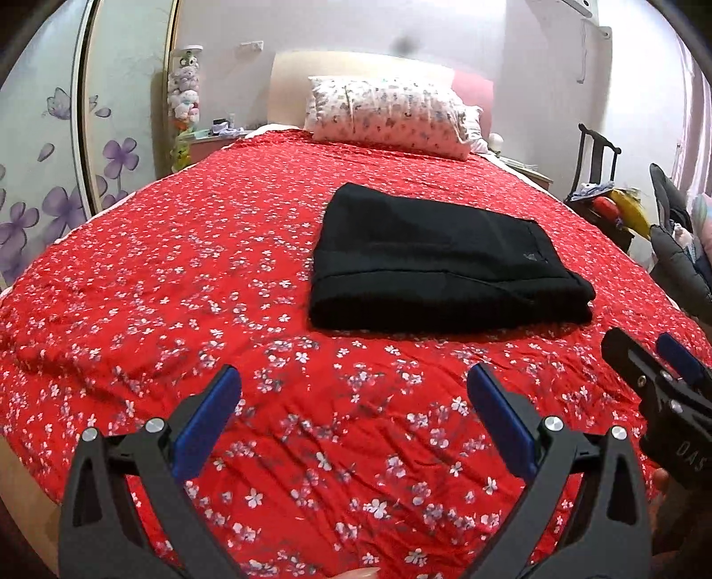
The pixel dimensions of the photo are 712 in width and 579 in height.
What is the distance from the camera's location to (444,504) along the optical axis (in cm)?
9.7

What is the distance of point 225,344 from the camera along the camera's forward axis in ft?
0.55

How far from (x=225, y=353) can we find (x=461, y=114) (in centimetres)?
121.7

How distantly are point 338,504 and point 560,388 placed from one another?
0.558ft

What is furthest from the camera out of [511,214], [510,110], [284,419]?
[510,110]

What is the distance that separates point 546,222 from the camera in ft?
1.75

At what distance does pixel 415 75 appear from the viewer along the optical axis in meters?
1.29

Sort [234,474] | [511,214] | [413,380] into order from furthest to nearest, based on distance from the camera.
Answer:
1. [511,214]
2. [413,380]
3. [234,474]

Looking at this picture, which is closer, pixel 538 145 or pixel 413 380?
pixel 413 380

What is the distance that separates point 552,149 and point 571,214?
1426mm

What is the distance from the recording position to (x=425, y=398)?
14.5 cm

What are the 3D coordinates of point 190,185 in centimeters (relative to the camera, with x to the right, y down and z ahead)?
(-36.5, -23.2, 49.5)

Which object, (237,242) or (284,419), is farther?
(237,242)

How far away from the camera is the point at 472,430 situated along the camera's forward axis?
129 millimetres

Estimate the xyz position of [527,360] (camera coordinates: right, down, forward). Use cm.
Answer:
(12.8, 5.2, 17.1)

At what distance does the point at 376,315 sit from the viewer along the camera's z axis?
19.7 centimetres

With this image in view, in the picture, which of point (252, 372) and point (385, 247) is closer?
point (252, 372)

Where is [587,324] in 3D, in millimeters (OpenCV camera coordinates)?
(266, 38, 229)

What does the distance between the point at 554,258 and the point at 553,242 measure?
0.21 meters

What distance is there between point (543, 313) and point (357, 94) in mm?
1101

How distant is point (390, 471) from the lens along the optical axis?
0.368 ft

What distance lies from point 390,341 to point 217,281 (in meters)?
0.17

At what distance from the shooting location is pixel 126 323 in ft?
0.54
